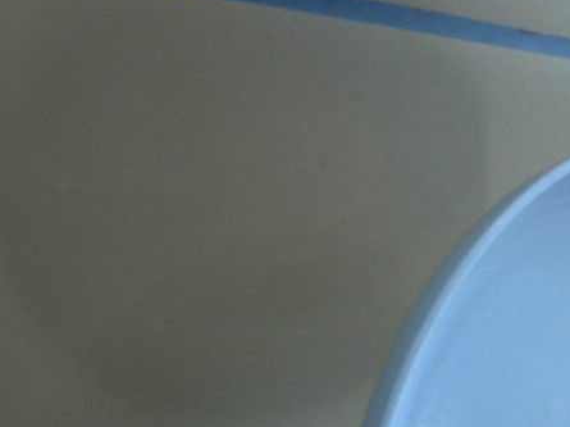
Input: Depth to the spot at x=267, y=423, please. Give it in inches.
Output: It's 10.6 in away.
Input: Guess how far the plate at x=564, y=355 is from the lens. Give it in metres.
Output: Depth: 0.198 m.
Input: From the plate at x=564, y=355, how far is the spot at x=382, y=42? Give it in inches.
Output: roughly 5.7 in
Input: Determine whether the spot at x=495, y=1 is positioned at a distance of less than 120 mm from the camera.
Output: no
